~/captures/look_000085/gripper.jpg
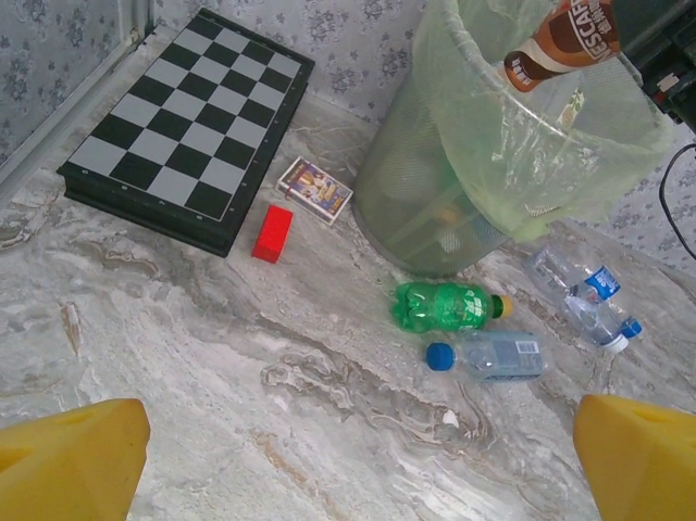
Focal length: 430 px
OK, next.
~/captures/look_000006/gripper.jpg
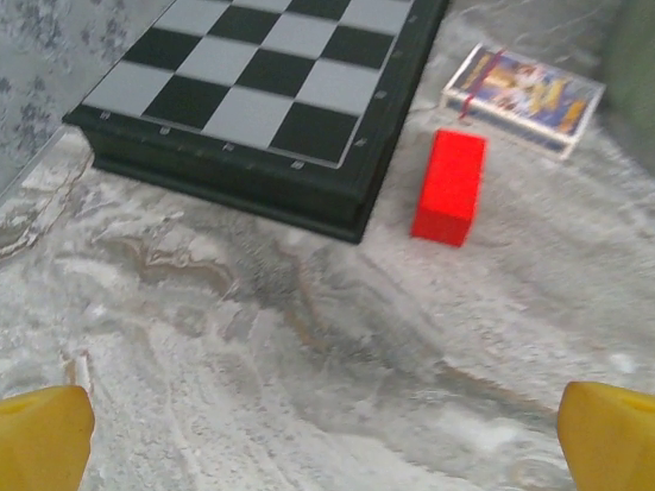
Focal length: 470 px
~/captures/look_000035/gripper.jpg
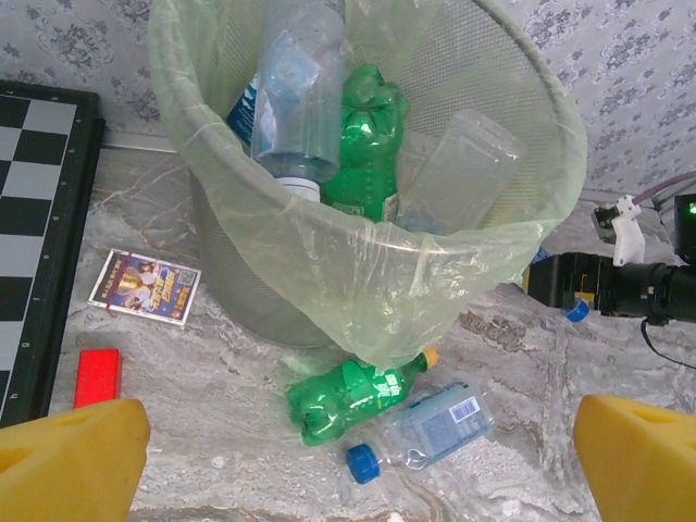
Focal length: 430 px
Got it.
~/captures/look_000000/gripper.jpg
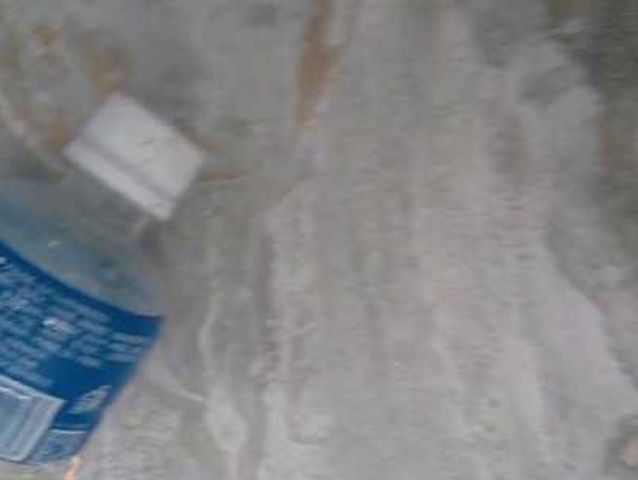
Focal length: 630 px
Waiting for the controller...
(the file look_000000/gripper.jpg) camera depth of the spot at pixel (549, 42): 22.7 cm
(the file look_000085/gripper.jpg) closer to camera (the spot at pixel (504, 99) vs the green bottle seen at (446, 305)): the spot at pixel (504, 99)
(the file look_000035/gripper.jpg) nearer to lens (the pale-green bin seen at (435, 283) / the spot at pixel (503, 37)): the pale-green bin seen at (435, 283)
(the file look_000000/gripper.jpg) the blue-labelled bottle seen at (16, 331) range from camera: 13.7 cm
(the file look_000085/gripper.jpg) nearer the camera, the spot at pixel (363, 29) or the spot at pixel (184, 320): the spot at pixel (184, 320)
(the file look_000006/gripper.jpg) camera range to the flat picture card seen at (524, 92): 30.5 cm
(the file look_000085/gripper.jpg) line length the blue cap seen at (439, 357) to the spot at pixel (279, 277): 20.7 cm
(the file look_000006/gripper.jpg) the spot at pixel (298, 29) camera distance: 30.4 cm
